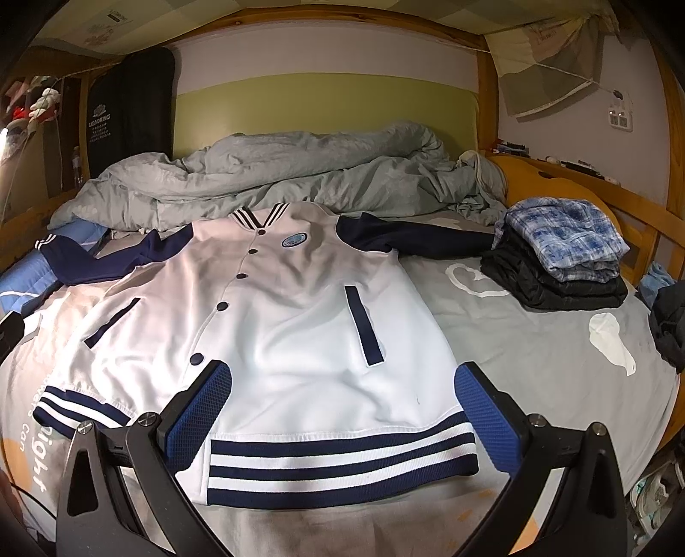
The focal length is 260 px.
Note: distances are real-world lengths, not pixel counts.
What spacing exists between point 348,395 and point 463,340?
0.162 metres

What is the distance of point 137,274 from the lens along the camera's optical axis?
43.8 cm

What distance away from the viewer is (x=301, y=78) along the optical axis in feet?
2.781

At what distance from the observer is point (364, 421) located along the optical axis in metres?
0.203

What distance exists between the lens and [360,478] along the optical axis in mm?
158

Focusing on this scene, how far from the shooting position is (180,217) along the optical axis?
2.227 ft

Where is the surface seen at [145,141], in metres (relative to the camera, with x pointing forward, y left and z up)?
(0.783, 0.858, 0.638)

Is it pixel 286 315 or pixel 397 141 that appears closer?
pixel 286 315

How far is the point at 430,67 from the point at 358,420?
1.390 meters

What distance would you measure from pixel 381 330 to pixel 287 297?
152 mm

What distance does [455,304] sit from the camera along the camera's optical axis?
1.193ft

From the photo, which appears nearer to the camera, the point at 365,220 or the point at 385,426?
the point at 385,426

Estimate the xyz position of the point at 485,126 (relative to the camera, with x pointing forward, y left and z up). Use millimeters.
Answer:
(1011, -737, 817)

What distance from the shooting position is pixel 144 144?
79.0 centimetres

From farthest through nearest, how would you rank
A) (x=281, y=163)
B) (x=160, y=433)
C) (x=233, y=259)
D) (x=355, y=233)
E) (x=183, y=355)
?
(x=281, y=163), (x=355, y=233), (x=233, y=259), (x=183, y=355), (x=160, y=433)

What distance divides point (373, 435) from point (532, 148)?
1257 mm

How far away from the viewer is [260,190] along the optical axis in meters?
0.711

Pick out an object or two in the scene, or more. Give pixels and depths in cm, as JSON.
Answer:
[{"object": "bed", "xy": [535, 343], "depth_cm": 27.2}]
